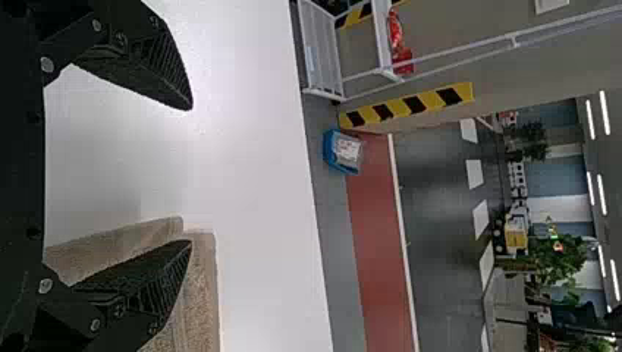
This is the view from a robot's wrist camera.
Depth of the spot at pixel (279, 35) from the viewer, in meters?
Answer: The camera is 0.364 meters from the spot at pixel (279, 35).
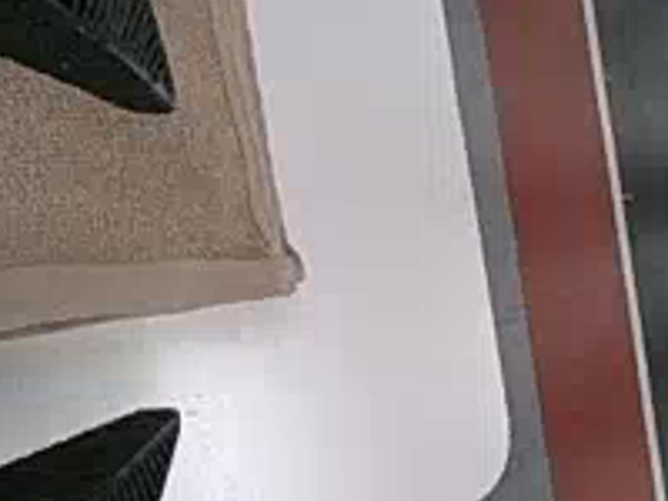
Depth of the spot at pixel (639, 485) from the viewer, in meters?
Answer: The camera is 2.591 meters from the spot at pixel (639, 485).
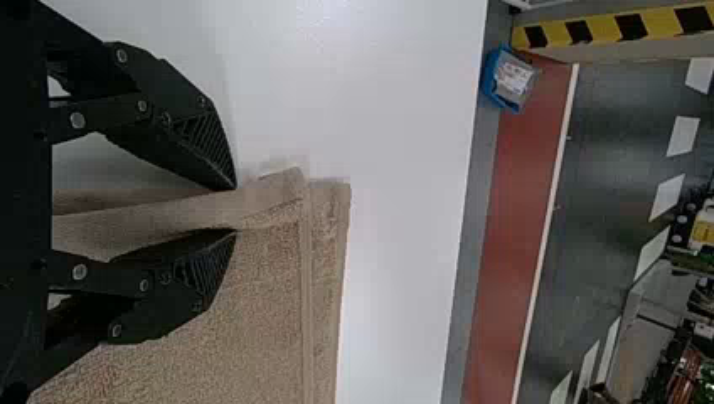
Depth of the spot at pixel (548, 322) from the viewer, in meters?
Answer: The camera is 3.198 meters from the spot at pixel (548, 322).
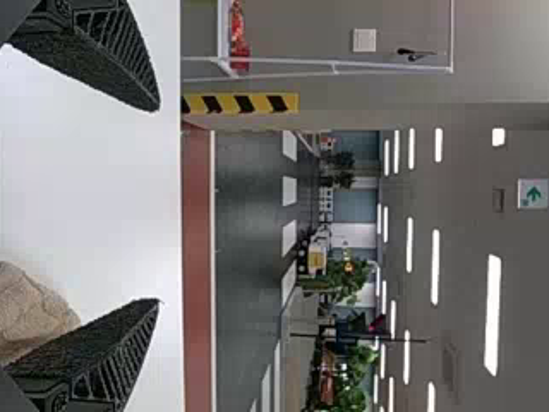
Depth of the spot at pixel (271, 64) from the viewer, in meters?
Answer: The camera is 2.010 meters from the spot at pixel (271, 64).
